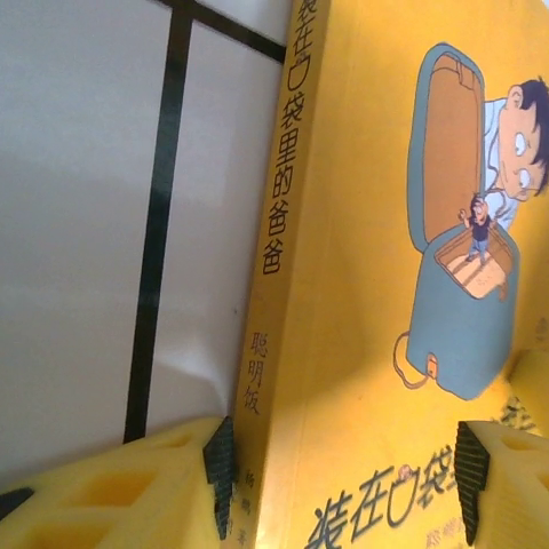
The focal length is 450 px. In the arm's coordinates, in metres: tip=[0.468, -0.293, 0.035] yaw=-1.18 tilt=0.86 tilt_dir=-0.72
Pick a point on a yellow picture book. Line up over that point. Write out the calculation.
Yellow picture book: at (430, 142)
Spot straight below the gripper: (329, 433)
Gap right in the image ≈ 0.034 m
Gap up in the image ≈ 0.065 m
Image right, in the arm's axes = (cos(yaw), sin(yaw)) = (cos(-1.18), sin(-1.18)) = (0.381, -0.925)
Image up, in the arm's axes = (-sin(yaw), cos(yaw)) = (0.925, 0.381)
Move = gap right × image right + gap up × image up = 0.034 × (0.381, -0.925) + 0.065 × (0.925, 0.381) = (0.073, -0.007) m
Goal = tip + move = (0.468, -0.293) + (0.073, -0.007) = (0.541, -0.300) m
Length of the move = √(0.073² + (-0.007)²) = 0.073 m
Already lined up (within 0.02 m)? 0.073 ≥ 0.02, so no
